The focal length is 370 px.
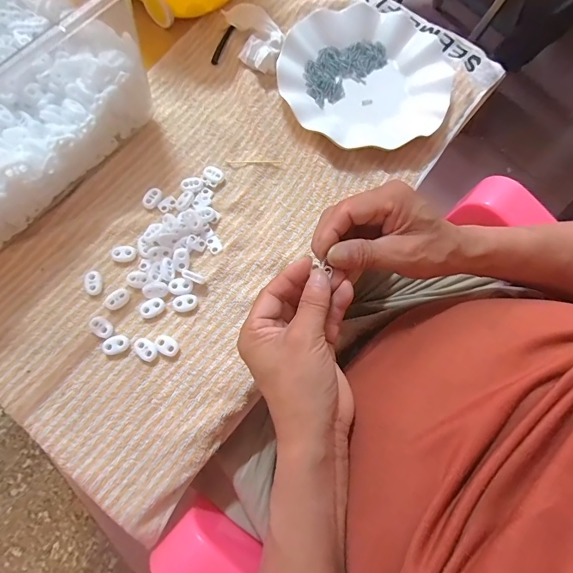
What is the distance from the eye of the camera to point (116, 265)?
0.347 metres

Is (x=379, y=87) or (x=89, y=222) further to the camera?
(x=379, y=87)

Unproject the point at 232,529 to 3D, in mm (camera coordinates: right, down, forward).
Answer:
(-49, 223, 338)

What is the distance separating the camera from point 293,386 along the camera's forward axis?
239 mm

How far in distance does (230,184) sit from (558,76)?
1.236 meters

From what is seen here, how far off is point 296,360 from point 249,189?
19.7 cm

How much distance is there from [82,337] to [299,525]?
0.238m

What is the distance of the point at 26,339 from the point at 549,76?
57.01 inches

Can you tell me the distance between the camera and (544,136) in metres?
1.025

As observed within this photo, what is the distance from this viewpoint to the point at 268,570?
239mm

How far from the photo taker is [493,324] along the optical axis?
281mm

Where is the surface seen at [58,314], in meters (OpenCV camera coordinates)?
(-0.207, 0.026, 0.334)

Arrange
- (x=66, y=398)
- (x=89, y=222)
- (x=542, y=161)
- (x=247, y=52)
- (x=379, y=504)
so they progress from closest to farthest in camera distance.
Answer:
1. (x=379, y=504)
2. (x=66, y=398)
3. (x=89, y=222)
4. (x=247, y=52)
5. (x=542, y=161)

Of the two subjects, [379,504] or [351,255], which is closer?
[379,504]

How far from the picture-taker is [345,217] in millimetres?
282

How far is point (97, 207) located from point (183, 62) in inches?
7.58

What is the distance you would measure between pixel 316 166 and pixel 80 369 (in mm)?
293

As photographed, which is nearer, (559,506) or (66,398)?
(559,506)

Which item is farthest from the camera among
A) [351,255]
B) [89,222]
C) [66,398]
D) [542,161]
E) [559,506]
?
[542,161]

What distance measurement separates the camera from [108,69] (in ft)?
1.001

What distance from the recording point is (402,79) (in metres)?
0.413

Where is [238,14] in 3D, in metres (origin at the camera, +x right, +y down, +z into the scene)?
(-0.053, -0.301, 0.406)

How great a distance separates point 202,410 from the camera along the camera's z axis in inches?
12.39
